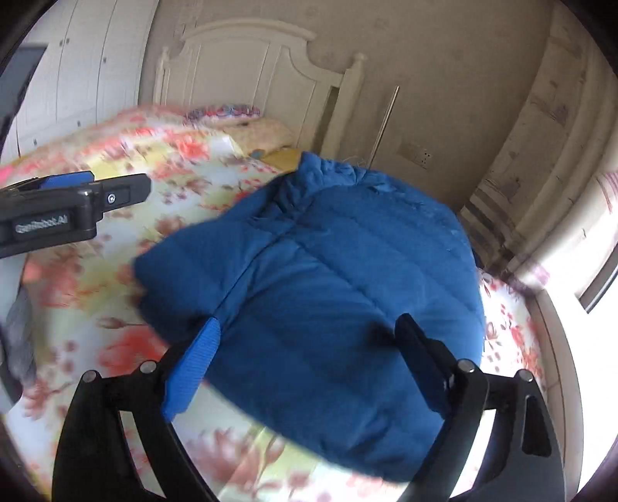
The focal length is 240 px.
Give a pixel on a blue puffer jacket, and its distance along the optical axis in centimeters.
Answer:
(328, 278), 14.3 centimeters

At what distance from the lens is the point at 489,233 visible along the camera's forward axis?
0.592m

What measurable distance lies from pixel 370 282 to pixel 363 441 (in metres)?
0.094

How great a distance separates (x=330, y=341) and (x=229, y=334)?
0.054 m

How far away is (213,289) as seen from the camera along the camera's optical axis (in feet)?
0.412

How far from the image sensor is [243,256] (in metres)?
0.142

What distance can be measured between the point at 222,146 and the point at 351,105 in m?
0.637

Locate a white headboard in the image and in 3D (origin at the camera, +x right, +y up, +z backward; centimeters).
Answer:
(247, 68), at (-31.4, 95.9, -93.0)

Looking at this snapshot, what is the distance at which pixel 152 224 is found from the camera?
0.275m

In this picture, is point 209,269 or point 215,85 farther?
point 215,85

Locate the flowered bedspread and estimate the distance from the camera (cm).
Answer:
(115, 339), 15.1 cm

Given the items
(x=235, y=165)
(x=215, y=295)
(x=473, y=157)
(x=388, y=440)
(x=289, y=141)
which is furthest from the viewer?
(x=289, y=141)

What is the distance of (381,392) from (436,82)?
1.046 meters

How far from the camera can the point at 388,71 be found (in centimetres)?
72.2

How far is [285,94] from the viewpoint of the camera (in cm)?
93.3

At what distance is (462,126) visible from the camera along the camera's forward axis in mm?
703

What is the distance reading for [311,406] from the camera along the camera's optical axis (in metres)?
0.096

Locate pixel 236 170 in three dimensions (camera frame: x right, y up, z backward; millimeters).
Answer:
(-145, 171, -450)

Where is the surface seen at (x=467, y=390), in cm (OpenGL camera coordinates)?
(5.0, -4.3, -5.4)
